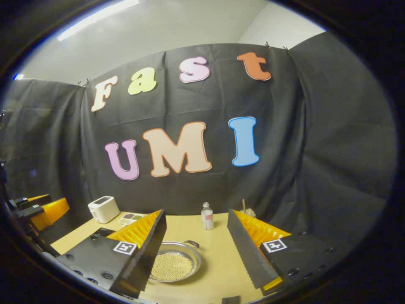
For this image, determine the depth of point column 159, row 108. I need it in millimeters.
738
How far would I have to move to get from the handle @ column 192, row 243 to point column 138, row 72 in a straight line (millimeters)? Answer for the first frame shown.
1208
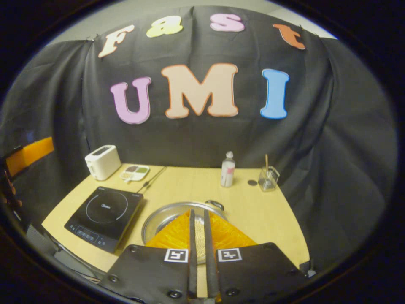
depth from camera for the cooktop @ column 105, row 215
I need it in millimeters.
362
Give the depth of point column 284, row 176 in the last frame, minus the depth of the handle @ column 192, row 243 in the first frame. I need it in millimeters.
349
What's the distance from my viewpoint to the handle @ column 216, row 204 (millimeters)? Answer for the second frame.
448
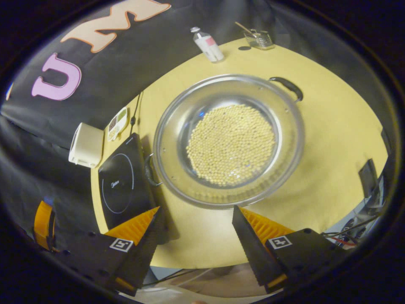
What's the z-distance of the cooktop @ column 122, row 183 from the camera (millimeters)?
327
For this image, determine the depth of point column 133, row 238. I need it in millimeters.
71
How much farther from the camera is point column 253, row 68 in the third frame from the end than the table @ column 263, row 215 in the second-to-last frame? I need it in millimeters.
239
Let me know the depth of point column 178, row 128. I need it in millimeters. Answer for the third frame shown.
305
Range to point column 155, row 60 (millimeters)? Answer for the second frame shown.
517
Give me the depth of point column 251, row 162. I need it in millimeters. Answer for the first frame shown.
745
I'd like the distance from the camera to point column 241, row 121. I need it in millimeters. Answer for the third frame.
279
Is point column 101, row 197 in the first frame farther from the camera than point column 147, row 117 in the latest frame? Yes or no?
yes
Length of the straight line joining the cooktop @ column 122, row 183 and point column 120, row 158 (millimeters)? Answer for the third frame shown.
92
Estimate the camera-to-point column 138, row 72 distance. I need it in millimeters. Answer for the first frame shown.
720
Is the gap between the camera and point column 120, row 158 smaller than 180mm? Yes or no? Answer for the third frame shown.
no
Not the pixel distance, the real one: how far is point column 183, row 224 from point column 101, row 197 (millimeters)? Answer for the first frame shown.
677
